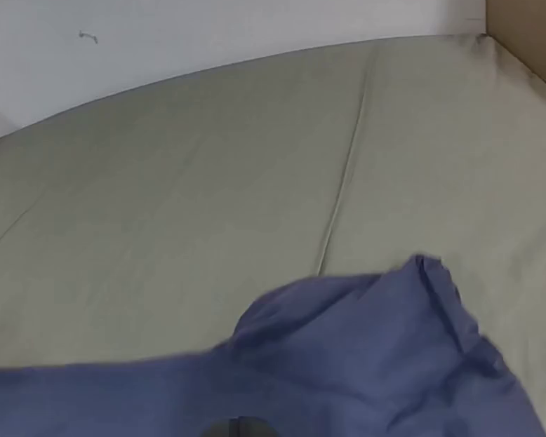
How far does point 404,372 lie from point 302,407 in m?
0.072

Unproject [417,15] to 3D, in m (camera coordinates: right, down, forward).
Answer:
(0.329, -0.456, 0.794)

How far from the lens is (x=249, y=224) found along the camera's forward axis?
0.407 m

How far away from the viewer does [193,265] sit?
377mm

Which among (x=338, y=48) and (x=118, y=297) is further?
(x=338, y=48)

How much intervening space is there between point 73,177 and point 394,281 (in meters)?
0.537

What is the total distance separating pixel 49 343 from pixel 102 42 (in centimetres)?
79.2

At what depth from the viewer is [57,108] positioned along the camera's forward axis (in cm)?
97.3

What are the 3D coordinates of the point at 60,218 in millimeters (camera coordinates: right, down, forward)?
(-298, -5, 509)

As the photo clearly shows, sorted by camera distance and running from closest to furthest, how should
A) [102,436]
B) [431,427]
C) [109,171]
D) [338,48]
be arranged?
[431,427], [102,436], [109,171], [338,48]

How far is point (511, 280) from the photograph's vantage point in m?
0.291

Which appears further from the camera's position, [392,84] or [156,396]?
[392,84]

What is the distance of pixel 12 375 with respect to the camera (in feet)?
0.994

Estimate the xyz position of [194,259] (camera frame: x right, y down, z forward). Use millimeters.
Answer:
(-76, 40, 382)

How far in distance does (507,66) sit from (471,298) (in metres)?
0.539

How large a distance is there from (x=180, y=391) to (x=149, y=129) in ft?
1.698

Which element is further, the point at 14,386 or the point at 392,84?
the point at 392,84

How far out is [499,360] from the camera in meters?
0.229

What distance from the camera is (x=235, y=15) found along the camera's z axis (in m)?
0.822

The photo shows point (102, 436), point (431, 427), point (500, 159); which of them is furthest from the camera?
point (500, 159)

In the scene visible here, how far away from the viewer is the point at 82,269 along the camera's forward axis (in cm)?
40.9

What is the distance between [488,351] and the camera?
234 millimetres

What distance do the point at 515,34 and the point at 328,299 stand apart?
708 millimetres
